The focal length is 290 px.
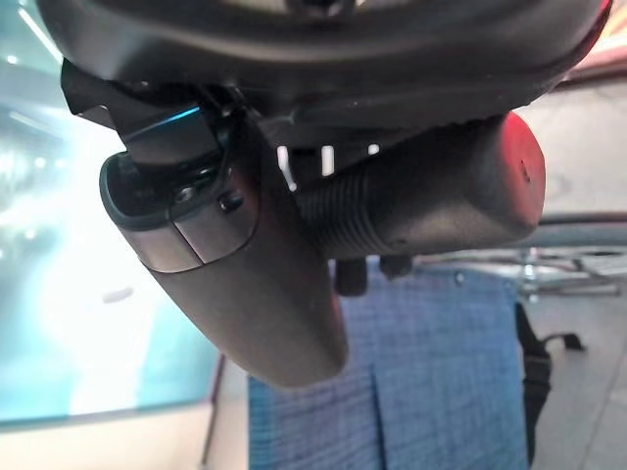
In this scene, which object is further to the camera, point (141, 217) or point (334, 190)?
point (334, 190)

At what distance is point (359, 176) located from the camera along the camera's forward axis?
0.074 meters

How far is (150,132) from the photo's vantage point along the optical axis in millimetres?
52

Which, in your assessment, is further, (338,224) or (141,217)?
(338,224)

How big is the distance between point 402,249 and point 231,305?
4.2 cm

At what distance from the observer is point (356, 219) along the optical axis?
2.91 inches

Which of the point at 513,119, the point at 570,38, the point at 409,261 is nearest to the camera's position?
the point at 570,38

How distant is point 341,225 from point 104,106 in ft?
0.174

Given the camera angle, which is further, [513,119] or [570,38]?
[513,119]

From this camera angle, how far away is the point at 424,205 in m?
0.065

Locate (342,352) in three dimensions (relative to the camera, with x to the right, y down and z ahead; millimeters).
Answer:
(9, 32, 88)

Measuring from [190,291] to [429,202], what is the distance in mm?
54

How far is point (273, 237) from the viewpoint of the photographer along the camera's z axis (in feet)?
0.206

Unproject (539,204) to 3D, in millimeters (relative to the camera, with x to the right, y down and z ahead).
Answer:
(51, -9, 67)

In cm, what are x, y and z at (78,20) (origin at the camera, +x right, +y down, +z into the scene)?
(-2.9, -2.8, 3.7)

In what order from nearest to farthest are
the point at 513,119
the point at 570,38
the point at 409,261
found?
1. the point at 570,38
2. the point at 513,119
3. the point at 409,261

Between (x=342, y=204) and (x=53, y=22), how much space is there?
0.059 meters

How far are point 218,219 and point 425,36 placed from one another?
42mm

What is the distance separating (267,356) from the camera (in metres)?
0.078

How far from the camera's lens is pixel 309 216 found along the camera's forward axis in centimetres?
8.1

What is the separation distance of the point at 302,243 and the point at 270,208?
1.3 centimetres

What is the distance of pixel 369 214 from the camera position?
0.235 feet

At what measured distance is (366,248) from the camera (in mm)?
76
